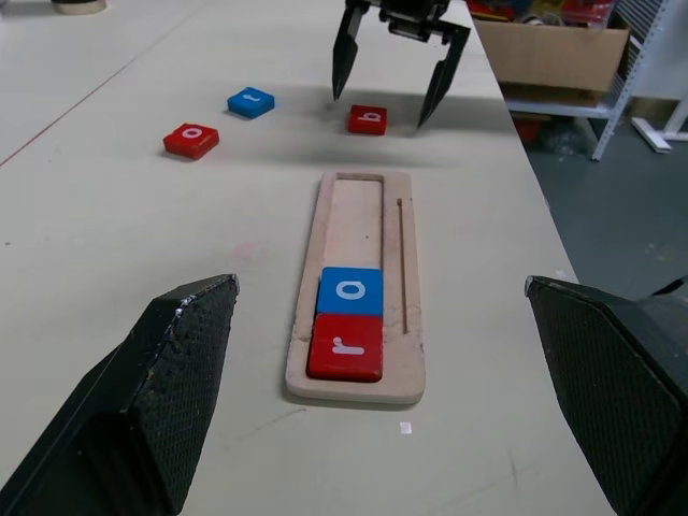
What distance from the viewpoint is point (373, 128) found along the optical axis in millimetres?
363

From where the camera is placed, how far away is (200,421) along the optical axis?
0.254 ft

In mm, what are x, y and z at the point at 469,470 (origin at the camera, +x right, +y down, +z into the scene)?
(53, 91, 180)

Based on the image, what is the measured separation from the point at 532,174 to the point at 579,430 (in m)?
0.296

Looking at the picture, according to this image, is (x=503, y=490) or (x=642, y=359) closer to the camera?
(x=642, y=359)

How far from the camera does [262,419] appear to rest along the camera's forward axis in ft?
0.637

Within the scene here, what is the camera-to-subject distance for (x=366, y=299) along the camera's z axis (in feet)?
0.741

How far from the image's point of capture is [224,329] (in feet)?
0.311

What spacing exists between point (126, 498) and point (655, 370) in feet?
0.262

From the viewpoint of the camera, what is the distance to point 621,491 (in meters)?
0.068

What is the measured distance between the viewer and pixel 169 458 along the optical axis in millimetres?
65

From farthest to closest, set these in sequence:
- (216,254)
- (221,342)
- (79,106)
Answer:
(79,106) → (216,254) → (221,342)

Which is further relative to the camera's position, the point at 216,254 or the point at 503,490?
the point at 216,254

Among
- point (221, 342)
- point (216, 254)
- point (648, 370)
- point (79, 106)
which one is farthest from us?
point (79, 106)

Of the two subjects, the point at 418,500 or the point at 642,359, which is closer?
the point at 642,359

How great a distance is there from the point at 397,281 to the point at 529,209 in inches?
5.09

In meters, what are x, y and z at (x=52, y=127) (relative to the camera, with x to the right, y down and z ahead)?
(-0.253, -0.112, 0.359)

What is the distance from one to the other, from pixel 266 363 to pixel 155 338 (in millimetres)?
154

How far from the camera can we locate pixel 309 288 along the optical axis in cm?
24.0

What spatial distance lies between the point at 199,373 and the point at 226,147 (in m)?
0.301

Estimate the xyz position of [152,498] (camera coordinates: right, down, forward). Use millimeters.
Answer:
(-30, 38, 65)

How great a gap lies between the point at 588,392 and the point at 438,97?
0.311 m

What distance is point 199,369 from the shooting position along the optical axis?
7.8cm
